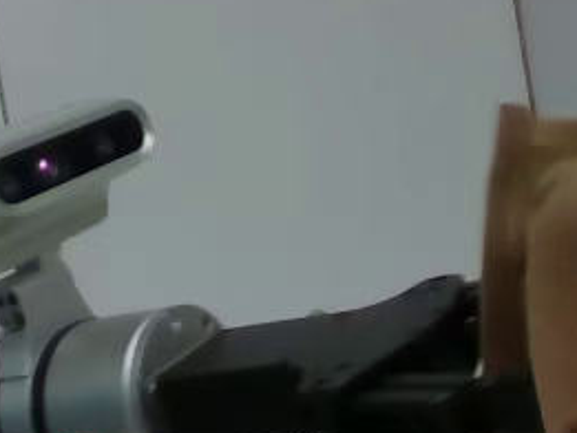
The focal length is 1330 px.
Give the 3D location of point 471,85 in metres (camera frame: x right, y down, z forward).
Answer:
(0.140, -0.100, 1.011)

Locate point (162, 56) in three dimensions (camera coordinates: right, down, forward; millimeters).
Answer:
(-87, -110, 914)

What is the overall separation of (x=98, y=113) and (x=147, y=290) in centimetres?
43.4

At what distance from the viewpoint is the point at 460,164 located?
1014 millimetres

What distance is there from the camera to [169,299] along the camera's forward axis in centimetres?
93.5

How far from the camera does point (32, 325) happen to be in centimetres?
50.0

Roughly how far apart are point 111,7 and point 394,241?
27.5cm

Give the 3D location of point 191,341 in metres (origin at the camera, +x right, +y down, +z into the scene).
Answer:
(-0.035, 0.044, 0.483)

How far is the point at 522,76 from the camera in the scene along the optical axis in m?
1.03

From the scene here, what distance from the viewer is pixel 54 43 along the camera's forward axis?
0.89 metres

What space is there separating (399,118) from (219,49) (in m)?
0.15

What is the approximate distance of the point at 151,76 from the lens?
913 mm

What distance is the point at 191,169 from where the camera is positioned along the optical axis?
931 mm

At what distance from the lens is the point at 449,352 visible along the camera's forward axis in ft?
1.44

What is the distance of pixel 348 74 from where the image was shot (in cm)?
96.9
